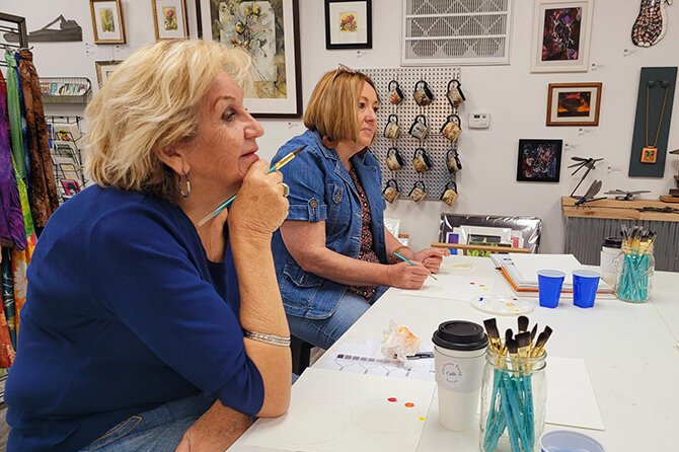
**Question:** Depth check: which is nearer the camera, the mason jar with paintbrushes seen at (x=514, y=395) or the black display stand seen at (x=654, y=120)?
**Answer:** The mason jar with paintbrushes, by the look of it.

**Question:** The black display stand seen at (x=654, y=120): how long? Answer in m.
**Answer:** Roughly 0.39 m at its longest.

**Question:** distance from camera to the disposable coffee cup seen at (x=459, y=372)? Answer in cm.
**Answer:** It's 97 cm away.

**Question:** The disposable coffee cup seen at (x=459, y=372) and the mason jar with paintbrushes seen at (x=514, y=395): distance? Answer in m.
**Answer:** About 0.10 m.

